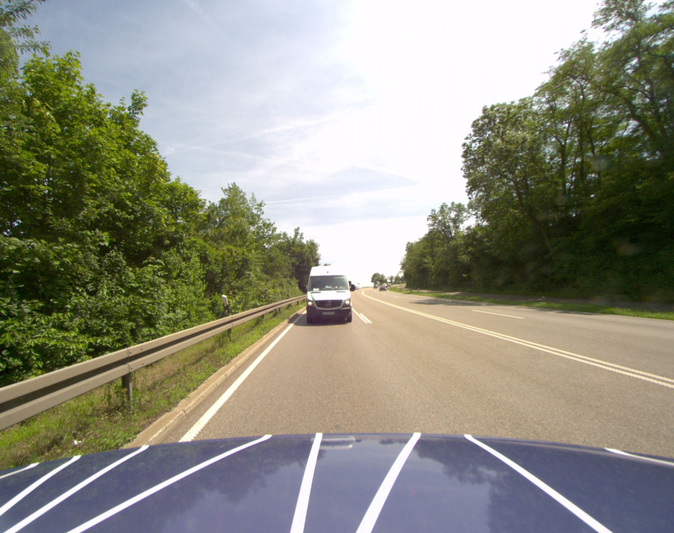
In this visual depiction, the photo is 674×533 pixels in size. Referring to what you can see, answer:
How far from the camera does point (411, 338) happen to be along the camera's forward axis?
9.15 meters

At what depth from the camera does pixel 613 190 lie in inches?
839

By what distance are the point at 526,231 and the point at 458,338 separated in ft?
95.3

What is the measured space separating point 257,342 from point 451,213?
52.5 meters

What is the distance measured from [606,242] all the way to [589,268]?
83.1 inches

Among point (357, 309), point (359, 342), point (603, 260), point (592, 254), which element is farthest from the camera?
point (592, 254)

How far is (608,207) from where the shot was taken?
1969 cm

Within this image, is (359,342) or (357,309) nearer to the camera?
(359,342)

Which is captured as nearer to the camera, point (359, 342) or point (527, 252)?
point (359, 342)

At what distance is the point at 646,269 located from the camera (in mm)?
19218

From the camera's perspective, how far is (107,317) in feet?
19.2

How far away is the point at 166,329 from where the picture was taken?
7.27 metres

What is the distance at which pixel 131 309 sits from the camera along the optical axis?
20.0 ft

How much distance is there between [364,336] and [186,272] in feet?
22.9

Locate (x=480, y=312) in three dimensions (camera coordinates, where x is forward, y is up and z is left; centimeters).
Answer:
(1627, -258, -780)

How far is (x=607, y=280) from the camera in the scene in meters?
22.5

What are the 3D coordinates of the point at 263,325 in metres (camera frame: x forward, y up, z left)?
(10.90, -2.30, 2.87)

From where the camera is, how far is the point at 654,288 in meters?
18.7

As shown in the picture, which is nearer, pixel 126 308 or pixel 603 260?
pixel 126 308

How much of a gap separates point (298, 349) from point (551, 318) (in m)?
11.7

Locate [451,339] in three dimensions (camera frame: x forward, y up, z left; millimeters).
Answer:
(8778, -2210, -3402)

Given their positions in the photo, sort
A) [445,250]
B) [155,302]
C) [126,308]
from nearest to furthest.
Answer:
1. [126,308]
2. [155,302]
3. [445,250]

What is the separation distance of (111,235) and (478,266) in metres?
43.6
